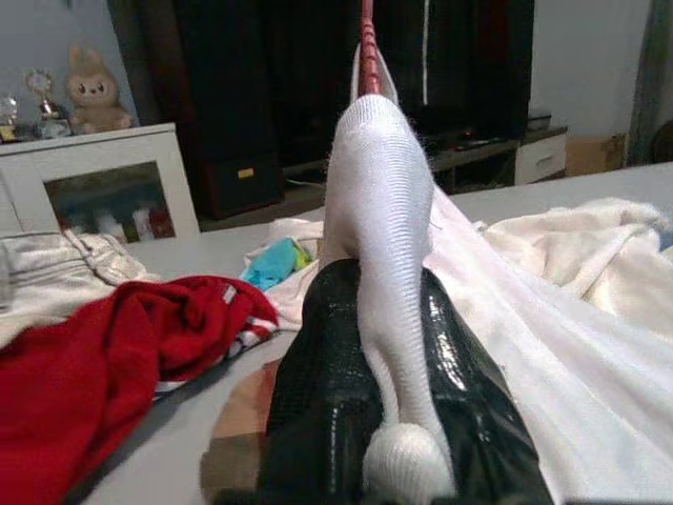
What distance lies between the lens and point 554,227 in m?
0.435

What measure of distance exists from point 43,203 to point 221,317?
896 millimetres

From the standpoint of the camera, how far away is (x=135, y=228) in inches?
45.17

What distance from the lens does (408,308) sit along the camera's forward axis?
6.0 centimetres

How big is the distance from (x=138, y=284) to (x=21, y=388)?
8.4 centimetres

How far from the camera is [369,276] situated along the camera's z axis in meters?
0.063

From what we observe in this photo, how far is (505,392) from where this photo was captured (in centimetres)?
6.3

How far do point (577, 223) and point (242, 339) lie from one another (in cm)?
34.2

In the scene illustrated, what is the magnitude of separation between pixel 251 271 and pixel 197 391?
18.3cm

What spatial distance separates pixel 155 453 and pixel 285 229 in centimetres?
31.1

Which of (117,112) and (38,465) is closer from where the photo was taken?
(38,465)

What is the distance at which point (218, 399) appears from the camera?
0.292 metres

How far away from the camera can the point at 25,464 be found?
20.6 cm

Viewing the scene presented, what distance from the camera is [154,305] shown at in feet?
0.930

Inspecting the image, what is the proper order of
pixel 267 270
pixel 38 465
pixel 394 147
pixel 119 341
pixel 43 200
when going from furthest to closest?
pixel 43 200 > pixel 267 270 > pixel 119 341 > pixel 38 465 > pixel 394 147

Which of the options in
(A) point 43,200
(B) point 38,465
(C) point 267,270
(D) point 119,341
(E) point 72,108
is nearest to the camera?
(B) point 38,465

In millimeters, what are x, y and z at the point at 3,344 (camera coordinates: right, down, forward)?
(-205, 56, 259)

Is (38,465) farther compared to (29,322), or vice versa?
(29,322)

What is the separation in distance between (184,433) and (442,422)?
0.817 ft

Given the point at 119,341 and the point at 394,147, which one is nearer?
the point at 394,147

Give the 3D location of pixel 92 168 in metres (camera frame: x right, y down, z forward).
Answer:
(-0.588, -0.198, 1.005)

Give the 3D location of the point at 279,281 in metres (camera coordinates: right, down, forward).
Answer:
(-0.064, 0.030, 0.445)

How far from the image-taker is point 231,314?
13.29 inches
